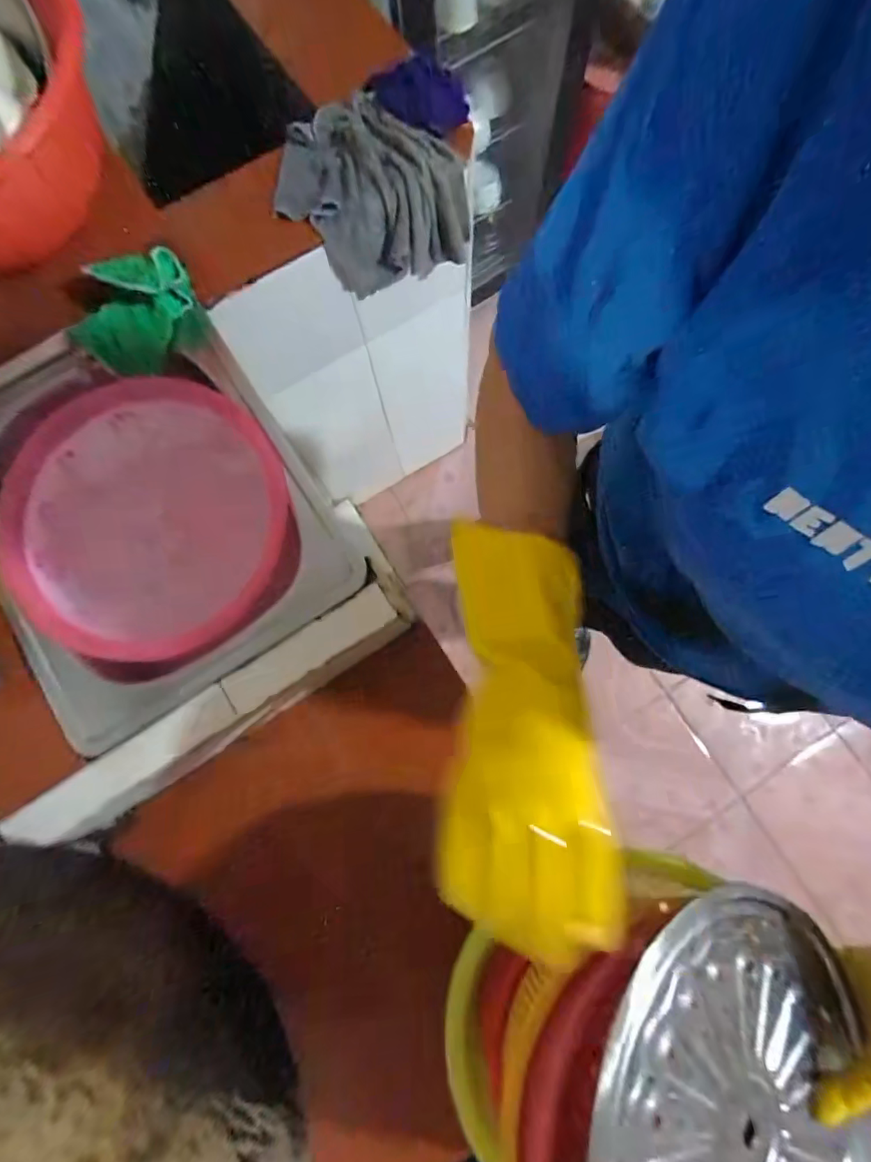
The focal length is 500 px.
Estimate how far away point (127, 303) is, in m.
0.527
